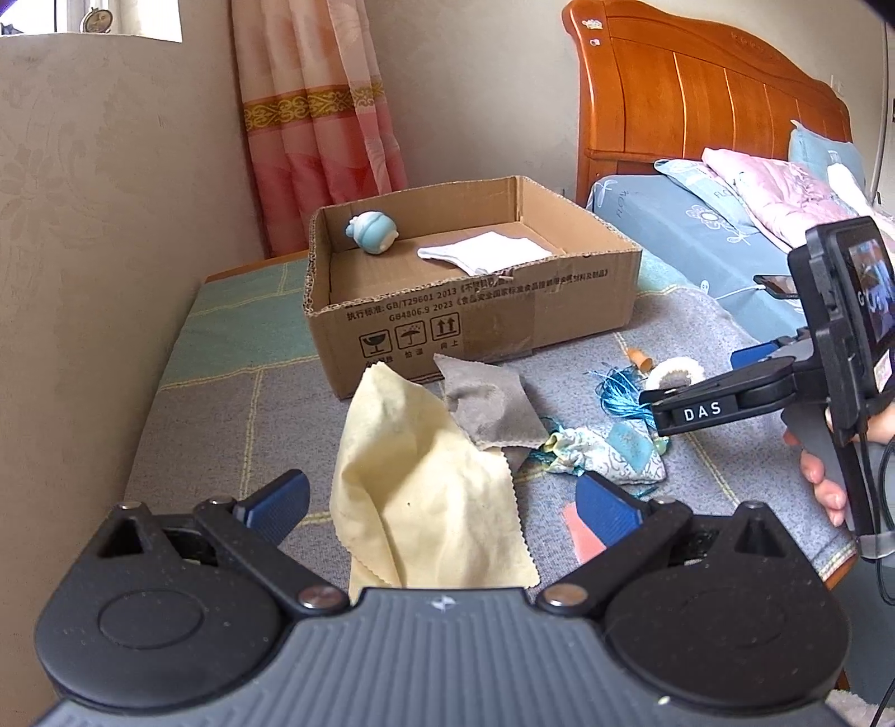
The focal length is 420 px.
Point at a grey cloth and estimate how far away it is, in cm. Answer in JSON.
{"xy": [492, 405], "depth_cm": 24.0}
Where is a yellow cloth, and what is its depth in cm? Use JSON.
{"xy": [425, 492], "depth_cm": 21.8}
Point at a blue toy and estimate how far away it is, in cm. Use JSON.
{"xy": [372, 232], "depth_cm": 42.3}
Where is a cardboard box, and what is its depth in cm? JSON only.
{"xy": [475, 319], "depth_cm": 28.6}
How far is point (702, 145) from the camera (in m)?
1.053
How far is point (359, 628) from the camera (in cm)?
5.2
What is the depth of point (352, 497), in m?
0.206
